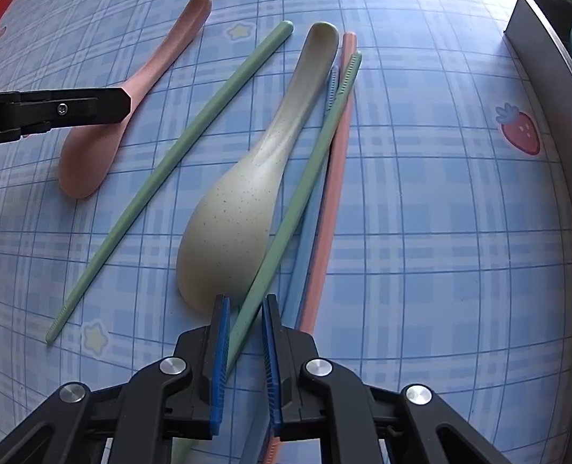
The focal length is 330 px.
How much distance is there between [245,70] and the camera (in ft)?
0.505

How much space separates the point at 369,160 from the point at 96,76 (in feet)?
0.617

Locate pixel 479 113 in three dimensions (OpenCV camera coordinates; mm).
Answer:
(98, -56, 135)

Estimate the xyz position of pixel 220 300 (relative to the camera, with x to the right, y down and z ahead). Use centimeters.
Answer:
(-2.3, 2.4, 11.1)

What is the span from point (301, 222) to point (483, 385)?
0.109m

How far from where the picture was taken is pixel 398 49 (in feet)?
0.490

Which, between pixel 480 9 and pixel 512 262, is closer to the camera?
pixel 512 262

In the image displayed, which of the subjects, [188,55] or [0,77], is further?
[0,77]

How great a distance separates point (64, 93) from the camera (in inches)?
4.53

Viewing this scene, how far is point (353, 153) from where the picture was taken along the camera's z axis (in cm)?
14.1

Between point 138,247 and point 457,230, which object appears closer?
point 457,230

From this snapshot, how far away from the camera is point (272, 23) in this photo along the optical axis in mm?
166

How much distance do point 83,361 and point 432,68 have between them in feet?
0.781

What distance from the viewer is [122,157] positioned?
16.1 centimetres

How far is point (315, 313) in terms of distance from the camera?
0.419 ft

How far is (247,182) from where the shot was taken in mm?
132

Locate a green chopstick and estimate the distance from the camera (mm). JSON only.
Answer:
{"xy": [304, 190], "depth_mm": 136}

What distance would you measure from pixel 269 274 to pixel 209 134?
0.251 ft
